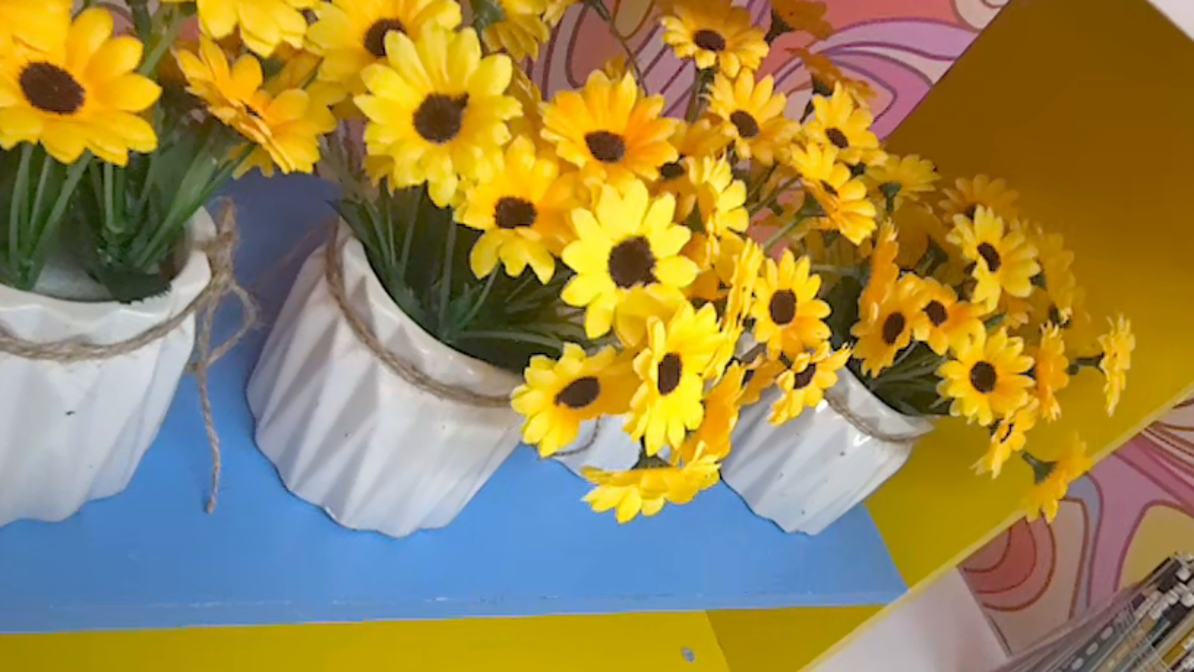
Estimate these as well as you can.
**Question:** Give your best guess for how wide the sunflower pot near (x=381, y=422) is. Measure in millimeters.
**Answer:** 82mm

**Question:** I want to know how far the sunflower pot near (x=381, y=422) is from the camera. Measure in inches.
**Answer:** 11.8in

